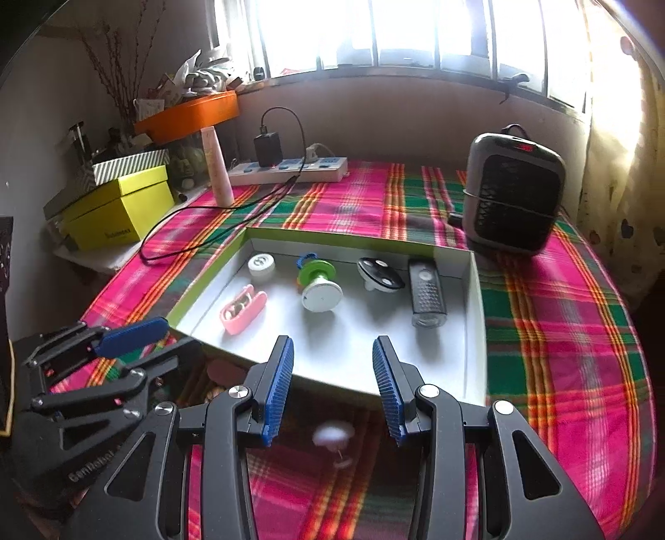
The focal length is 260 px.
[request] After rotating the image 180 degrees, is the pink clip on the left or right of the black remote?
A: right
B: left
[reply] A
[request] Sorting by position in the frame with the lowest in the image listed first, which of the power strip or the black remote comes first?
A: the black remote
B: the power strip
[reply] A
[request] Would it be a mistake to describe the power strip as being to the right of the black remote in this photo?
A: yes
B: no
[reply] A
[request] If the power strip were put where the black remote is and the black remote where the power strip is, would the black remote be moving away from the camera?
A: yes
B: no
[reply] A
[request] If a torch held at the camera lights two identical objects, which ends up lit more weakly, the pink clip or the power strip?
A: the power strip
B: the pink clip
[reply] A
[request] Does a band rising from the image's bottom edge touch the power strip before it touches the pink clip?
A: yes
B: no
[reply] B
